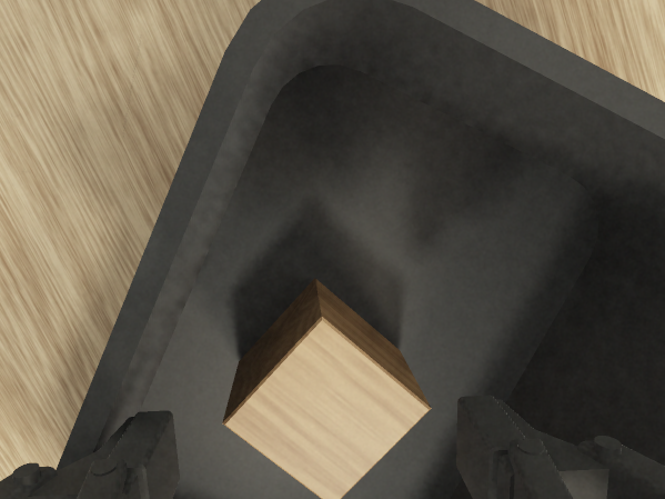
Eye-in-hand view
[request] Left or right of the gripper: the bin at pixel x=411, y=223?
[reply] Right.
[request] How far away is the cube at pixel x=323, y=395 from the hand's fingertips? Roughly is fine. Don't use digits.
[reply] Two centimetres.
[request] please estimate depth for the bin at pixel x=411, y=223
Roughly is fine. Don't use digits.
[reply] Seventeen centimetres.
